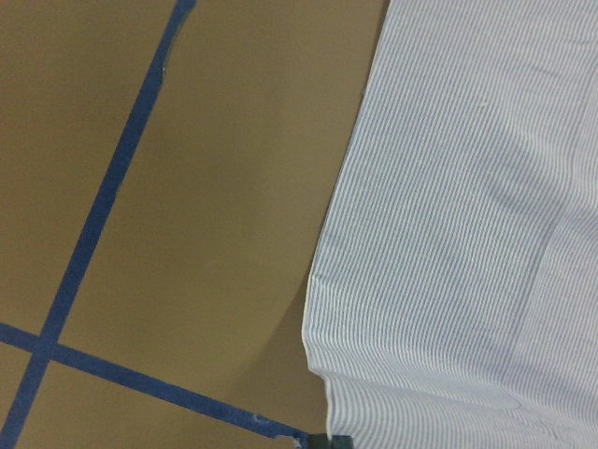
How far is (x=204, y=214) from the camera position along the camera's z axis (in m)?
0.242

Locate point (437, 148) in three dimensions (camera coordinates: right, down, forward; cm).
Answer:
(7.8, -4.5, 24.6)

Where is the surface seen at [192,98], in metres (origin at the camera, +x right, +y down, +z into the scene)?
(-0.059, -0.070, 0.239)

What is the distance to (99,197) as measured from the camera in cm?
23.5

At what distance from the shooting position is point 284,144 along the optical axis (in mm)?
245

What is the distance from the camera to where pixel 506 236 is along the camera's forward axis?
25.2cm

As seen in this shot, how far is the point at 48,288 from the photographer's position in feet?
0.766

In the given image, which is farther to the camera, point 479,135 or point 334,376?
point 479,135

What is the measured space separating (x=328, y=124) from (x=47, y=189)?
157 mm

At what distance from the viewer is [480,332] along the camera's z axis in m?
0.252

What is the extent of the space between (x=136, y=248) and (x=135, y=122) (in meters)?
0.069

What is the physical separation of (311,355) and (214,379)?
0.057m

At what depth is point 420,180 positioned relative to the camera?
0.246m

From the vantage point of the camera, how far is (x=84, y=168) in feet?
0.770

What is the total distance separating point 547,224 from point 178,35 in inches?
9.22

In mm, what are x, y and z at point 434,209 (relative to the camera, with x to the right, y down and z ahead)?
(77, -10, 247)

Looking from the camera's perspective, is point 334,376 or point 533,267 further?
point 533,267

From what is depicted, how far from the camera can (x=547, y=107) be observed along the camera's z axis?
9.96 inches

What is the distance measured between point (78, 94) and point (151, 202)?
0.224ft

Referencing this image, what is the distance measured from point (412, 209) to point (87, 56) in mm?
195
